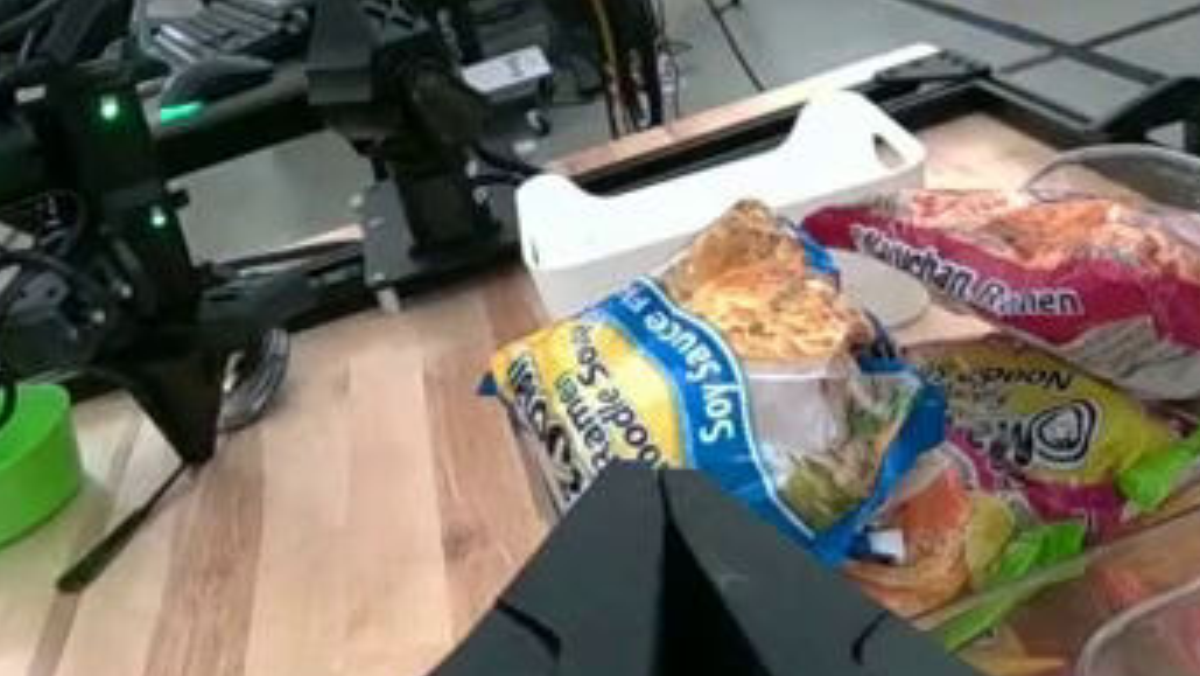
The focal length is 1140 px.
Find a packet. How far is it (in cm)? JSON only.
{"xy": [1187, 302], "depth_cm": 27.9}
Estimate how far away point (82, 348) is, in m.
0.531
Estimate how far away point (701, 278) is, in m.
0.328
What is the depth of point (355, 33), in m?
0.675
